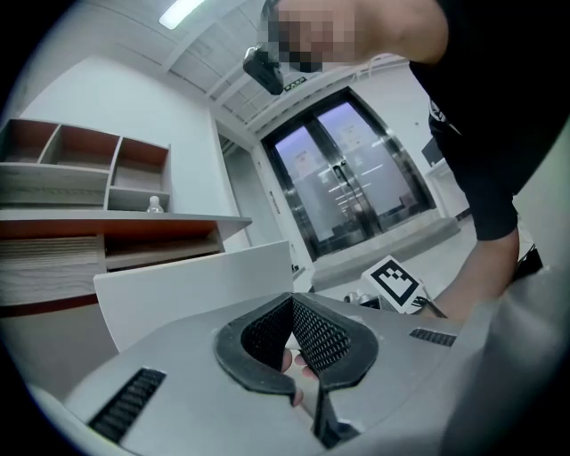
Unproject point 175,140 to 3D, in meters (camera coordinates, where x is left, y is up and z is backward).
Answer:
(0.764, 0.594, -0.660)

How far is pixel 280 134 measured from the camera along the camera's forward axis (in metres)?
2.19

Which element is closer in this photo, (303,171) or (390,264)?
(390,264)

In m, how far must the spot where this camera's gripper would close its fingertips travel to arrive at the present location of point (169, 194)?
0.62

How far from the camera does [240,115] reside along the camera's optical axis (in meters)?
1.78

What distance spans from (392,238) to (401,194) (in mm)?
625

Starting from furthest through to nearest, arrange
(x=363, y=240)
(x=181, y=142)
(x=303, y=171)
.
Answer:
(x=303, y=171)
(x=363, y=240)
(x=181, y=142)

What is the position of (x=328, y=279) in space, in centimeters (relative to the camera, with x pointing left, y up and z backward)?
(-48.2, -62.8, -152.6)

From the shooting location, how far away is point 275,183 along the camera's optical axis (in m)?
1.94

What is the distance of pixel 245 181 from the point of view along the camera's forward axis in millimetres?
2293

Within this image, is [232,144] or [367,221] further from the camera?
[232,144]

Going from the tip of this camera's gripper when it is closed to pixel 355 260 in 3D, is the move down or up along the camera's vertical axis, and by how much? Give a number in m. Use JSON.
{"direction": "down", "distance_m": 0.357}

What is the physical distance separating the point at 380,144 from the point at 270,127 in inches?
74.56

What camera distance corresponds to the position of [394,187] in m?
1.50

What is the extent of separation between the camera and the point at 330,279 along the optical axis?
1.51m

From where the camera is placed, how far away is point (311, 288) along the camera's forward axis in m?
1.52

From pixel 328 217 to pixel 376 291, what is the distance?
1.86 m

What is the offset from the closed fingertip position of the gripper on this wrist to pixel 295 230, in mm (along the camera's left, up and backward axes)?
(-92, 11, -1765)

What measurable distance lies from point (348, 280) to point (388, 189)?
131.6cm

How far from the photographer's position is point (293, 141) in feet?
6.87

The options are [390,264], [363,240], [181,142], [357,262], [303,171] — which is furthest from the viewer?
[303,171]

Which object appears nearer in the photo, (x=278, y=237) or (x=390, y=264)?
(x=390, y=264)

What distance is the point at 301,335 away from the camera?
0.09m

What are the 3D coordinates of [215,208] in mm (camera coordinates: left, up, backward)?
(468, 120, -807)

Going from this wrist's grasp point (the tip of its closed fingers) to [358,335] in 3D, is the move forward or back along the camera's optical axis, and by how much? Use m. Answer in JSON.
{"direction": "back", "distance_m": 0.060}

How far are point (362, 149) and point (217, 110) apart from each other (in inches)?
80.91

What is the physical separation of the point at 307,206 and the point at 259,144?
1.38 m
